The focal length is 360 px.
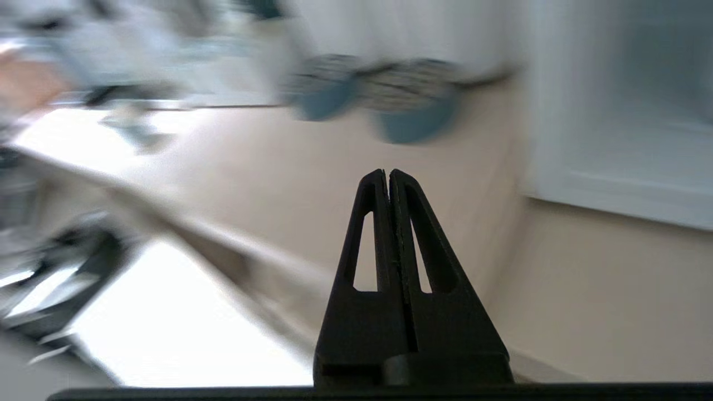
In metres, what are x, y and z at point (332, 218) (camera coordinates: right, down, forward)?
(-0.033, 0.024, 0.473)

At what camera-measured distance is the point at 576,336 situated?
0.871 ft

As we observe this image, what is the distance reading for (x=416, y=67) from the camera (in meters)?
0.539

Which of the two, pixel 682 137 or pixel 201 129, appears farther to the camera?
pixel 201 129

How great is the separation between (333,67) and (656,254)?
555mm

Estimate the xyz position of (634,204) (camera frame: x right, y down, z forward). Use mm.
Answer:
(218, 4, 281)

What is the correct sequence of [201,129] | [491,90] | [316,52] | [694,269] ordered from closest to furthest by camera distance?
1. [694,269]
2. [491,90]
3. [316,52]
4. [201,129]

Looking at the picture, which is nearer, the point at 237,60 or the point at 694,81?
the point at 694,81

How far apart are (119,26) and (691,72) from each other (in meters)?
1.090

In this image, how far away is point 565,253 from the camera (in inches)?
12.16

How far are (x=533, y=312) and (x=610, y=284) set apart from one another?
0.201 ft

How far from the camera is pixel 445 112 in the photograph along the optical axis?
479mm

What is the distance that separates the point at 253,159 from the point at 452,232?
1.476 feet

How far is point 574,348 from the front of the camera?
0.262 m

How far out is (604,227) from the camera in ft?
1.013

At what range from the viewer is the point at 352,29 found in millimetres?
582

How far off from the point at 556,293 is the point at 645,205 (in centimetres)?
9.5

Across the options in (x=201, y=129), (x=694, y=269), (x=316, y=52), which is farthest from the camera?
(x=201, y=129)

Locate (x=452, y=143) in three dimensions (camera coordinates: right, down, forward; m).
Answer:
(0.124, -0.074, 0.473)

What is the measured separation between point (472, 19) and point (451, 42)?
0.125 ft

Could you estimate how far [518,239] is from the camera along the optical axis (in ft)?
1.096

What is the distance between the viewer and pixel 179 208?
68.3 centimetres

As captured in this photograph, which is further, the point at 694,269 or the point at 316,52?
the point at 316,52
